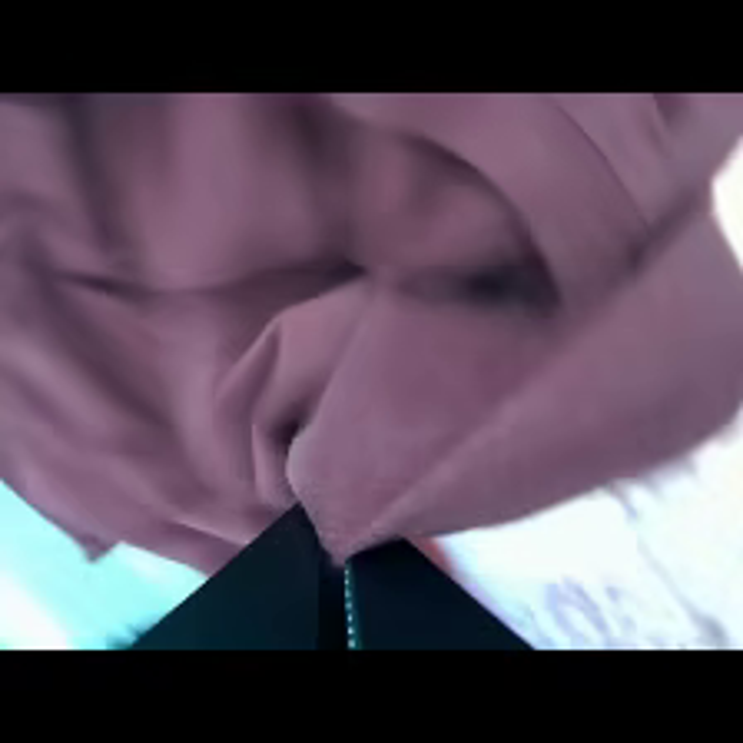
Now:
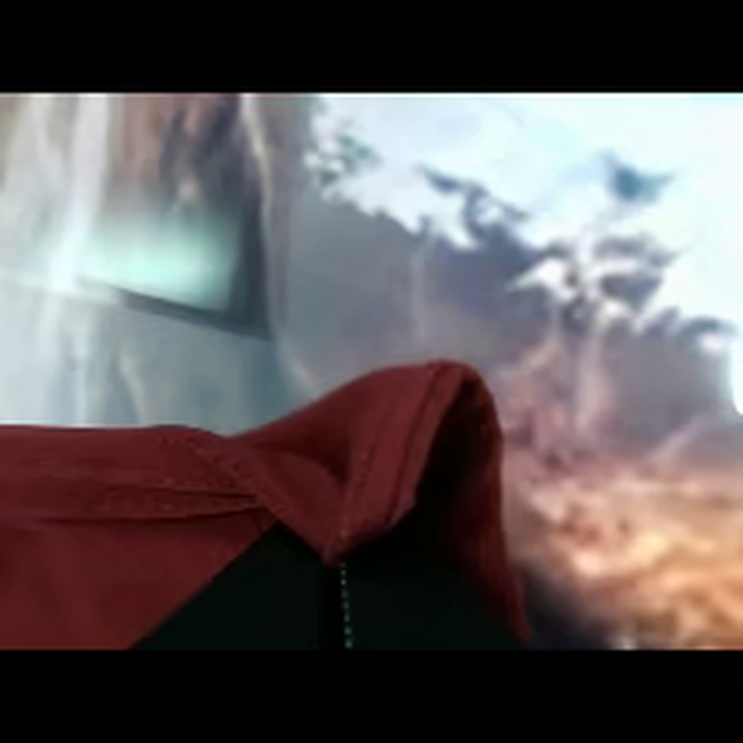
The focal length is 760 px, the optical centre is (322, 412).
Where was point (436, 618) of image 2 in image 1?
on the gripper
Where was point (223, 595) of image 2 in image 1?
on the gripper
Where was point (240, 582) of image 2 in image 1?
on the gripper
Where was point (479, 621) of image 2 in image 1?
on the gripper
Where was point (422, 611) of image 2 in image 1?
on the gripper
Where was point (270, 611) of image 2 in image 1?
on the gripper
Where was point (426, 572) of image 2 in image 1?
on the gripper
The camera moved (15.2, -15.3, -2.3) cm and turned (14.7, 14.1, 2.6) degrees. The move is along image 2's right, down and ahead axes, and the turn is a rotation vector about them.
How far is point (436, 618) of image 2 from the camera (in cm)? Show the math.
Match in image 1: it moves with the camera, so can't triangulate
Estimated depth ≈ 10.7 cm
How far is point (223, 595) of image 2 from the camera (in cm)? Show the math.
Match in image 1: it moves with the camera, so can't triangulate
Estimated depth ≈ 11.0 cm
